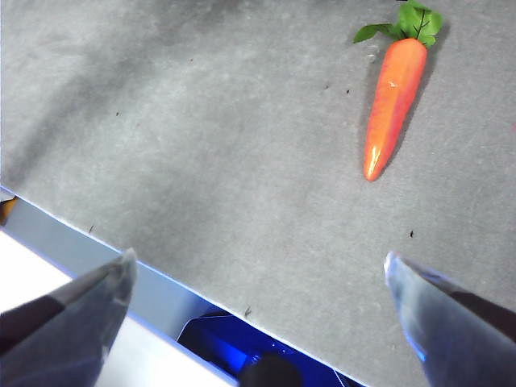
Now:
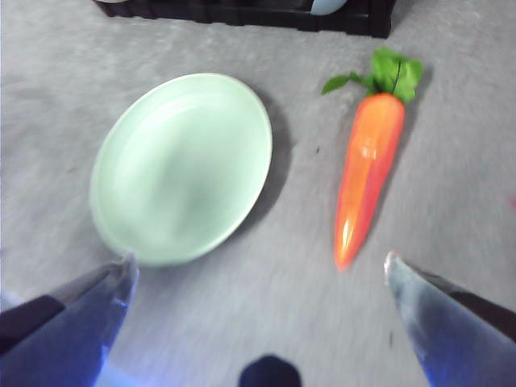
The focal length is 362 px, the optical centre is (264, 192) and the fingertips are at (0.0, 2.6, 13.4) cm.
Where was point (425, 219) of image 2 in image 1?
[442, 143]
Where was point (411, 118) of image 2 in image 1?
[431, 64]
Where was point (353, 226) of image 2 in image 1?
[381, 144]
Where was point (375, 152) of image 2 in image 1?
[401, 86]
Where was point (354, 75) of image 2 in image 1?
[382, 25]
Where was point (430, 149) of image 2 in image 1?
[446, 87]
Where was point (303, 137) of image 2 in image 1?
[335, 81]
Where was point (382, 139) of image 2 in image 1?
[407, 76]
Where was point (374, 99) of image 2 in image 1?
[401, 42]
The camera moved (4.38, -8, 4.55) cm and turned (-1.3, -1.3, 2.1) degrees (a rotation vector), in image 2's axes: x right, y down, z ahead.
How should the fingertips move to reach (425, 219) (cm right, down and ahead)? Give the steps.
In image 1: (442, 143)
Lens distortion: small
Corrected for the turn = (442, 143) rotated by (1.3, 1.3, -2.1) degrees = (451, 127)
Parallax in y = 127 − 219 = -92 px
Pixels from centre = 127 − 192 = -65 px
Depth = (focal length × move down − pixels from centre × move ahead) / parallax = (362 × (-8) − (-65) × 4.55) / (-92) = (-2896 − (-295.75)) / (-92) = -2600.25 / (-92) = 28.3 cm
Right of the camera = (x − centre x) × depth / focal length = (425 − 264) × 28.3 / 362 = 12.6 cm
Down from the camera = (y − centre y) × depth / focal length = (219 − 192) × 28.3 / 362 = 2.1 cm
From the fingertips = (right, down, depth) − fingertips = (12.6, 2.1, 28.3) − (0.0, 2.6, 13.4) = (12.6, -0.5, 14.9) cm
Is that point where the fingertips would close? no
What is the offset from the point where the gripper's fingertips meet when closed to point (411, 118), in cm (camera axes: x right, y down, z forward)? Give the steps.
In image 1: (431, 64)
Lens distortion: small
Corrected for the turn = (431, 64) rotated by (1.3, 1.3, -2.1) degrees = (437, 47)
Parallax in y = 47 − 118 = -71 px
Pixels from centre = 47 − 192 = -145 px
Depth = (focal length × move down − pixels from centre × move ahead) / parallax = (362 × (-8) − (-145) × 4.55) / (-71) = (-2896 − (-659.75)) / (-71) = -2236.25 / (-71) = 31.5 cm
Right of the camera ≈ 12.7 cm
Down from the camera ≈ -6.3 cm
From the fingertips = (right, down, depth) − fingertips = (12.7, -6.3, 31.5) − (0.0, 2.6, 13.4) = (12.7, -8.9, 18.1) cm
Is that point where the fingertips would close? no
